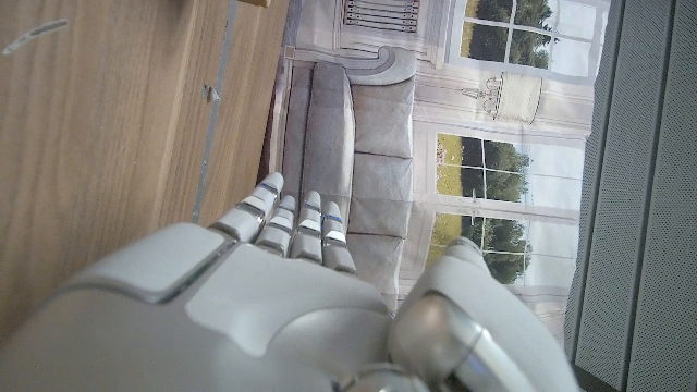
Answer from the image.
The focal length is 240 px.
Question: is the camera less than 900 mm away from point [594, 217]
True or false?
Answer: False.

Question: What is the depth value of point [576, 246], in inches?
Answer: About 25.0 in.

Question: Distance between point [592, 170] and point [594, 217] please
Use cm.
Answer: About 23.3 cm.

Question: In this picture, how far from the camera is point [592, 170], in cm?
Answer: About 125.9 cm.

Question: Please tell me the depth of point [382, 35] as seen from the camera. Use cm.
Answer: About 60.0 cm.

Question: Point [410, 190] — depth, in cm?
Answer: About 58.3 cm.

